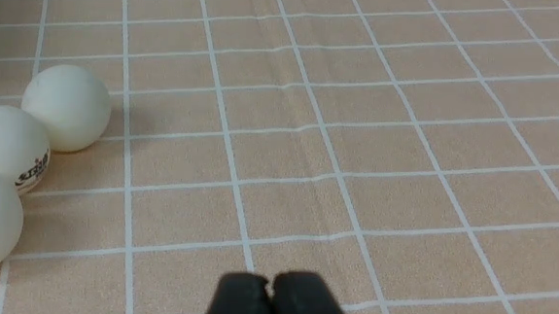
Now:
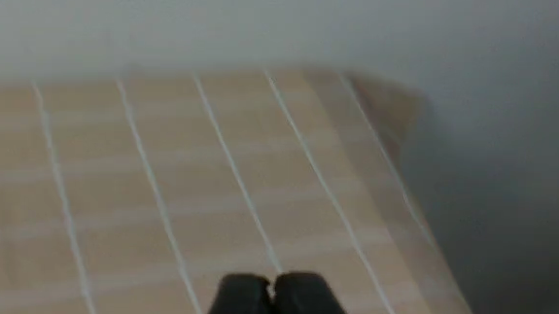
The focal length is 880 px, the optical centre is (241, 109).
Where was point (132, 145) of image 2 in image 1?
[427, 2]
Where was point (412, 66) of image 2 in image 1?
out of view
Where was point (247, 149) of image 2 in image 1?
[534, 7]
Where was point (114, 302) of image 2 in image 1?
[417, 83]
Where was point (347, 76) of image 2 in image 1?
out of view
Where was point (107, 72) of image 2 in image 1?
out of view
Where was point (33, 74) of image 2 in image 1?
out of view
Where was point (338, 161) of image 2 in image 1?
out of view
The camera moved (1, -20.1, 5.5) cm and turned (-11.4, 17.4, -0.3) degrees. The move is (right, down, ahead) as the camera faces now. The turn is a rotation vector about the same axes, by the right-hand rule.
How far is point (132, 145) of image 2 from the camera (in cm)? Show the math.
In image 1: (427, 2)
Lens distortion: small
With the camera's turn undone = (427, 2) rotated by (11.4, -17.4, 0.3) degrees = (159, -180)
Shift in y = -180 - 145 = -325 px
Pixels from centre = -180 - 109 = -289 px
Depth = (focal length × move down - pixels from centre × move ahead) / shift = (880 × (-20.1) - (-289) × 5.5) / (-325) = (-17688 - (-1589.5)) / (-325) = -16098.5 / (-325) = 49.5 cm
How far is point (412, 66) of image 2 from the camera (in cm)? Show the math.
In image 1: out of view, so can't triangulate
Estimated depth ≈ 60.0 cm
